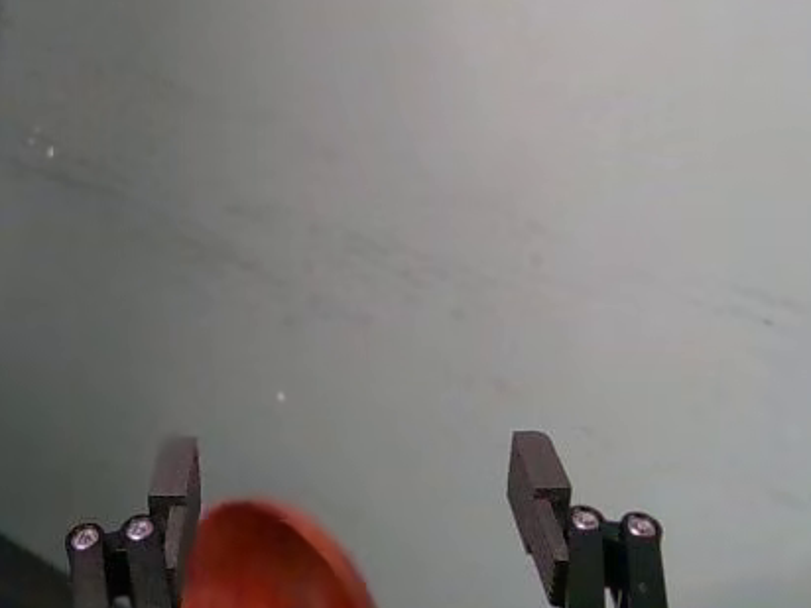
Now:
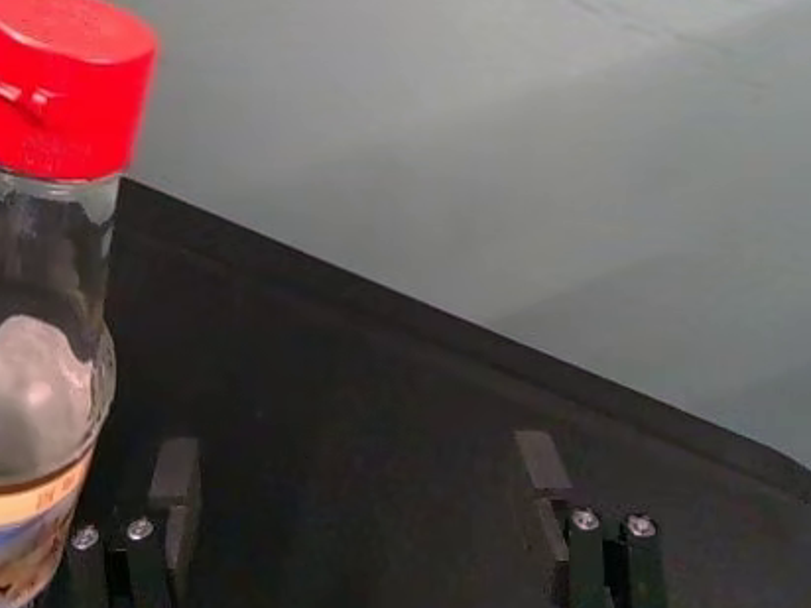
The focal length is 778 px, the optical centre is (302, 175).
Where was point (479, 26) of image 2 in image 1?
[679, 517]
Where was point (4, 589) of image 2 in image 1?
out of view
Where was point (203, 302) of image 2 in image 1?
out of view
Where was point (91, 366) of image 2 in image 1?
out of view
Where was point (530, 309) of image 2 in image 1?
out of view
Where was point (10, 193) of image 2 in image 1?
out of view
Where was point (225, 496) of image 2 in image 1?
out of view
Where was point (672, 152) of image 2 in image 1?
out of view
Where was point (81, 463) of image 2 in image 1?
out of view
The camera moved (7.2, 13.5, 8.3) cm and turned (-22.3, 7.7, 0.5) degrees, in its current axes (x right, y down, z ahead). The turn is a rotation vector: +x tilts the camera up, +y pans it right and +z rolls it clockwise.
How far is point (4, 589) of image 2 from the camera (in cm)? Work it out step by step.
In image 1: out of view, so can't triangulate
Depth by eye ≈ 16.2 cm
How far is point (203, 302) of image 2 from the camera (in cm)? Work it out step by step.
In image 1: out of view, so can't triangulate
Depth by eye ≈ 34.9 cm
